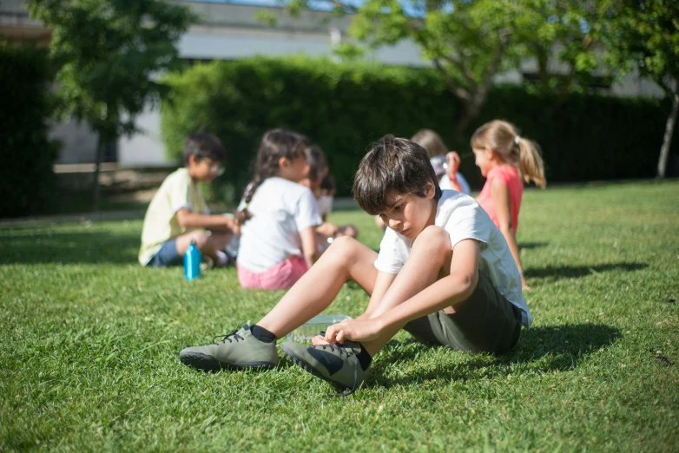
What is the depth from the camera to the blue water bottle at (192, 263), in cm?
558.2
